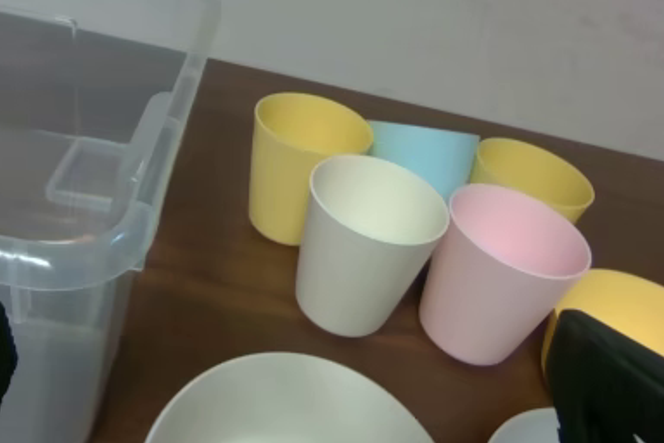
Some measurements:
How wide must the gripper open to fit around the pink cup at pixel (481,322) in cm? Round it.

6 centimetres.

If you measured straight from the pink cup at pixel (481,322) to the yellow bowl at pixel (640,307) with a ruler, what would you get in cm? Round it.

12 centimetres.

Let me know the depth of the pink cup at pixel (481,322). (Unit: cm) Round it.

30 centimetres.

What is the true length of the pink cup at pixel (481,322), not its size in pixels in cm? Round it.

10 centimetres.

